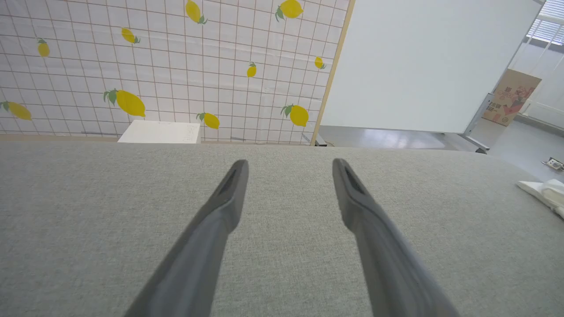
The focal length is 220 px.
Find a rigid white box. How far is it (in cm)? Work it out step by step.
Position in the image: (161, 132)
Opposite edges: (125, 130), (199, 133)
Apparent size = sqrt((199 - 125)^2 + (133 - 130)^2) = 74 px
Physical size ≈ 23.3 cm
Depth = focal length * physical size / apparent size = 220 * 23.3 / 74 = 69.3 cm
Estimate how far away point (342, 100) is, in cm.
109.5
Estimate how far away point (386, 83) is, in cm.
109.5
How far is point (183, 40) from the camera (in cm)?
64.9
